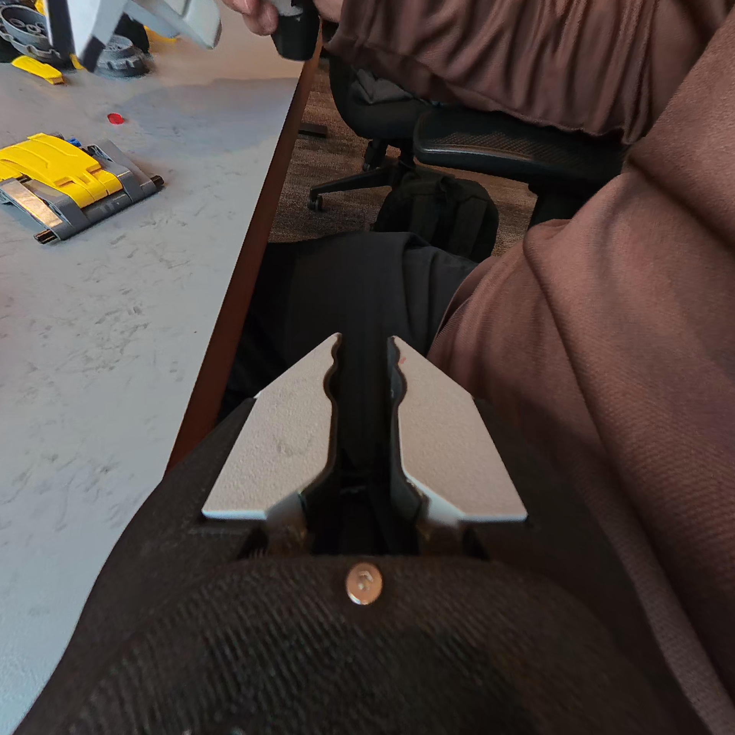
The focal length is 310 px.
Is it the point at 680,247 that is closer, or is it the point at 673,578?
the point at 673,578

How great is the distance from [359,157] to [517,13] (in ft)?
4.819

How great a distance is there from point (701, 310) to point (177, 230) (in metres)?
0.229

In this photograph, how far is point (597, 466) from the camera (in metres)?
0.111

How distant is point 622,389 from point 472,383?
6.7 cm

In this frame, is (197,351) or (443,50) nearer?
(197,351)

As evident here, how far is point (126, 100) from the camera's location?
224 millimetres

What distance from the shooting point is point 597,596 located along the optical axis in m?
0.052

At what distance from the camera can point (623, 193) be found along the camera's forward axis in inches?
5.72

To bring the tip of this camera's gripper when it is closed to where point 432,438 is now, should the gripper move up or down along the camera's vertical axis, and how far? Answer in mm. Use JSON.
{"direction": "down", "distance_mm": 34}

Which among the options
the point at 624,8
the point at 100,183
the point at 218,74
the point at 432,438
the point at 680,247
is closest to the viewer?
the point at 432,438

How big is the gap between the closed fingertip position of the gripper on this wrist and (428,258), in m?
0.181

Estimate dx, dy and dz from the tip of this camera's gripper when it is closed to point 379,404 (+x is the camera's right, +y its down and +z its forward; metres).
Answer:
(0.009, 0.043, 0.082)

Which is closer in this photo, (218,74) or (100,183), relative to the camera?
(100,183)

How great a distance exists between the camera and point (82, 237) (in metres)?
0.155

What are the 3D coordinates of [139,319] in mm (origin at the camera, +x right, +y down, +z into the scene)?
(-101, -21, 136)

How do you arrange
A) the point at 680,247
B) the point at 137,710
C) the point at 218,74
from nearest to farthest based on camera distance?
the point at 137,710, the point at 680,247, the point at 218,74

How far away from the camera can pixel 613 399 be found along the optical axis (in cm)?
10.9

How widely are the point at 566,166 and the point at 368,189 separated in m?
1.285

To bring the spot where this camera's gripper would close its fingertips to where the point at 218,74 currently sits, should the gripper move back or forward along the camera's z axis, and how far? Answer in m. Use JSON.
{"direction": "forward", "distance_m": 0.111}

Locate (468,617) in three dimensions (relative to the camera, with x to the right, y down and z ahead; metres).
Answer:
(0.015, 0.037, 0.046)

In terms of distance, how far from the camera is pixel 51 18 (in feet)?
0.552

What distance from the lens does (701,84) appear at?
4.72 inches

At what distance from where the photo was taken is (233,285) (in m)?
0.158

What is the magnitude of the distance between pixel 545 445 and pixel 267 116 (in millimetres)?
293

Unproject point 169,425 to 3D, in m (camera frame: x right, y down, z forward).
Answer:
(-0.074, 0.022, 0.115)

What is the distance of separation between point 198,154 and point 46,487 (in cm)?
20.6
